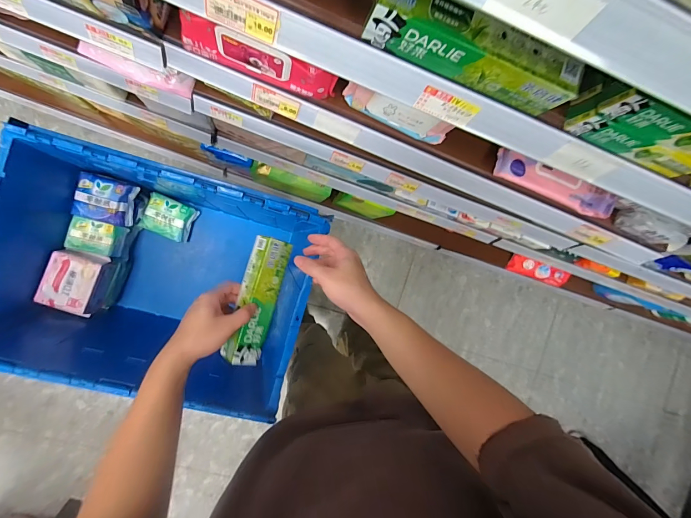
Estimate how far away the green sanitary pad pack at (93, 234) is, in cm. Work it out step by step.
Opposite edges: (66, 231), (130, 244)
Real span ≈ 15.8 cm
Span in the image = sqrt((130 - 66)^2 + (244 - 231)^2) = 65 px
Focal length ≈ 330 px
Distance from the camera = focal length * real span / span in the image = 330 * 15.8 / 65 = 80.2 cm
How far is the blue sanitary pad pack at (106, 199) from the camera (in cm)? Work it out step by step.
Opposite edges: (74, 193), (137, 208)
Real span ≈ 15.1 cm
Span in the image = sqrt((137 - 74)^2 + (208 - 193)^2) = 65 px
Distance from the camera = focal length * real span / span in the image = 330 * 15.1 / 65 = 76.7 cm
